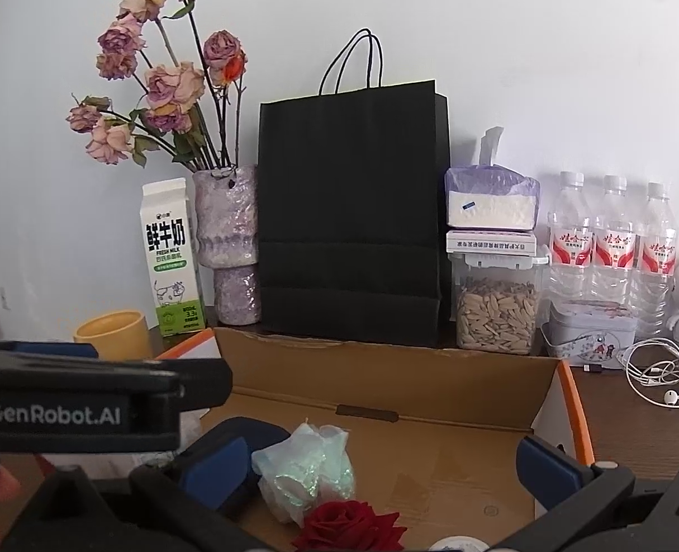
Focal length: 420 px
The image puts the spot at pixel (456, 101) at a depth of fifty-four centimetres.
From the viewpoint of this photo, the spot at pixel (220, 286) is sixty-three centimetres away.
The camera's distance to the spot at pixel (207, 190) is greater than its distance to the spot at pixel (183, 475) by forty-nine centimetres.
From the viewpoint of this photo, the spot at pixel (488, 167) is forty-two centimetres away.
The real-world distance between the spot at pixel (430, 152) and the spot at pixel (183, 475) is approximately forty-four centimetres.
